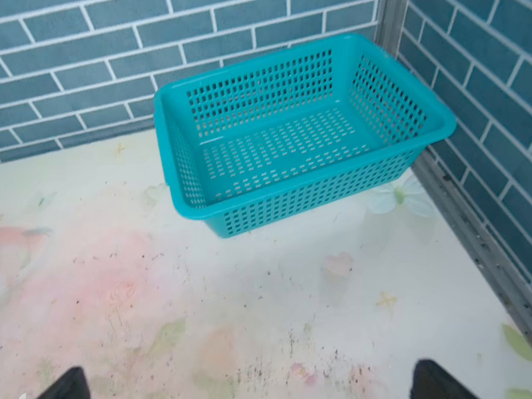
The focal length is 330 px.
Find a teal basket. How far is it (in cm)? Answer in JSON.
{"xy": [285, 131], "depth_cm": 57.6}
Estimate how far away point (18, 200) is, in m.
0.55
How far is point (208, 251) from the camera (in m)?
0.45
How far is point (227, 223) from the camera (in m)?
0.42
